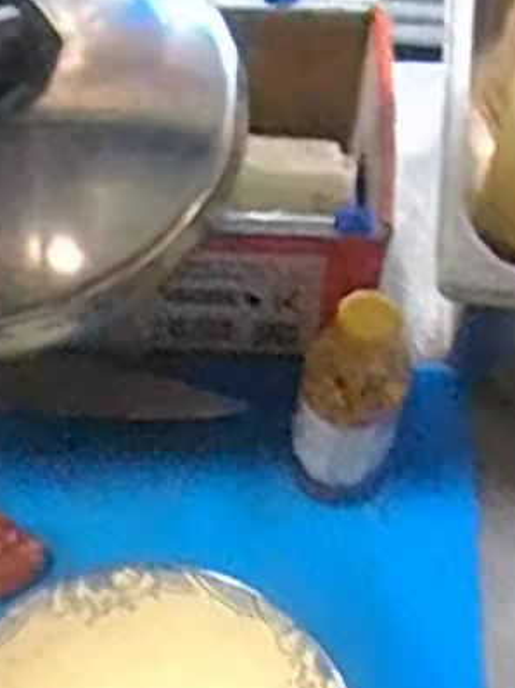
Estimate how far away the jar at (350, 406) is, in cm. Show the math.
Edges: (373, 291), (330, 497)
Real size ~ 10.6 cm
Size in the image = sqrt((373 - 330)**2 + (497 - 291)**2) = 210 px
Focal length ~ 1290 px
Depth = focal length * real size / size in the image = 1290 * 10.6 / 210 = 65.1 cm
